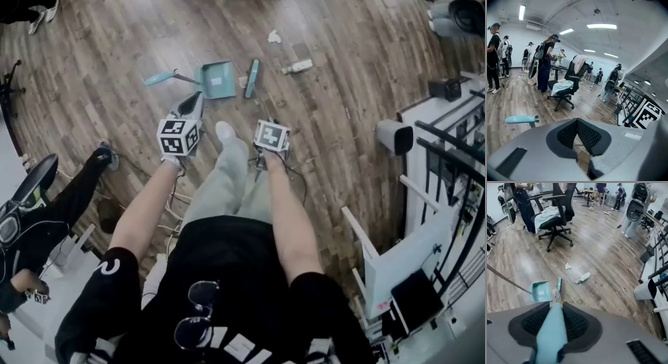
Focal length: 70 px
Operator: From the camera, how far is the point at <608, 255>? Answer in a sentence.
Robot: It's 95.3 cm away.
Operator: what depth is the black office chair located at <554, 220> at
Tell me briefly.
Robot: 61.0 cm, roughly.
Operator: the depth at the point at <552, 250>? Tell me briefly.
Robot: Estimated at 100.8 cm.
